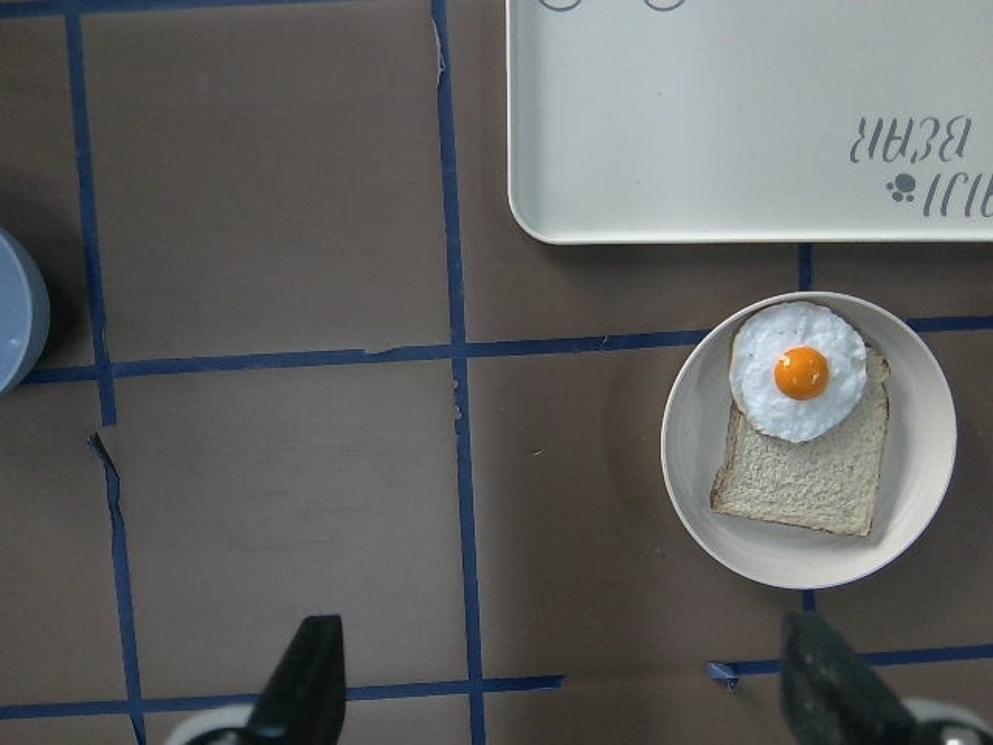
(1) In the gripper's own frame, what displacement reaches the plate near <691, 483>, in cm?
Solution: Shift 11.8 centimetres to the right, 5.2 centimetres down and 32.9 centimetres forward.
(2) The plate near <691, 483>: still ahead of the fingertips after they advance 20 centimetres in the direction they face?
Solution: Yes
